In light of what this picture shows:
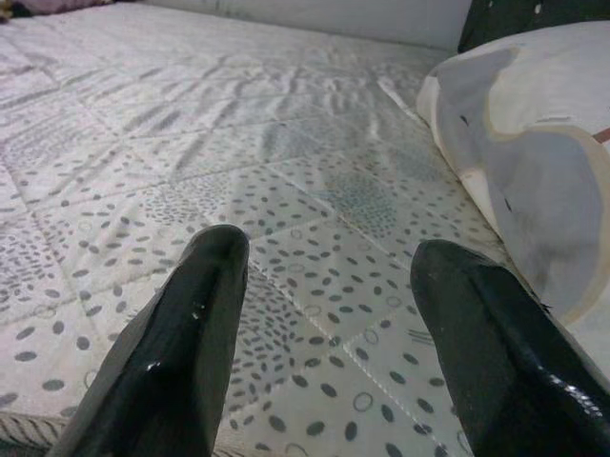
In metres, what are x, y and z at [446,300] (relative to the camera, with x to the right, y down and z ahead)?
(0.030, 0.016, 0.084)

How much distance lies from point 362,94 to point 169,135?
40.2cm

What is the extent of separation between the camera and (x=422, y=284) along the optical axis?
100 millimetres

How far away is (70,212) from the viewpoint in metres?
0.28

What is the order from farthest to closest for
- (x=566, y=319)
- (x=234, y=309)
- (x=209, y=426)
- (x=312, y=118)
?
(x=312, y=118), (x=566, y=319), (x=234, y=309), (x=209, y=426)

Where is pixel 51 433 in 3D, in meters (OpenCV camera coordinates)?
(-0.104, 0.084, 0.159)

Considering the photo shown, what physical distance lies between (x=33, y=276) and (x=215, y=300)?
0.21m

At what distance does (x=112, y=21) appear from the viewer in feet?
3.10

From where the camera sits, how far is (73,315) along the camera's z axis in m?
0.21

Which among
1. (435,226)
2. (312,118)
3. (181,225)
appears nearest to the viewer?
(181,225)

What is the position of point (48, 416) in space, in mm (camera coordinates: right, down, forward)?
(-110, 80, 164)

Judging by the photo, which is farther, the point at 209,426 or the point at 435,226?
the point at 435,226

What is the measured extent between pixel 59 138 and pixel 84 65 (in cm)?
29.8

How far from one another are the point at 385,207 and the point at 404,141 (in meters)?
0.20

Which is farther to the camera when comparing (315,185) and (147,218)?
(315,185)

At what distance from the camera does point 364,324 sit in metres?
0.24

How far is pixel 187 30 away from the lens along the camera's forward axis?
0.99 meters

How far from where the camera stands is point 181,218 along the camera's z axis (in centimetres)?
29.6

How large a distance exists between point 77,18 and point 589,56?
105.3 centimetres

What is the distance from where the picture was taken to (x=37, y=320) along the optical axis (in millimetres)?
202

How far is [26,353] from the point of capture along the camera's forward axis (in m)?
0.19

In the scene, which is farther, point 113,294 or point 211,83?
point 211,83

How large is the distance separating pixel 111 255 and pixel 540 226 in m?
0.29
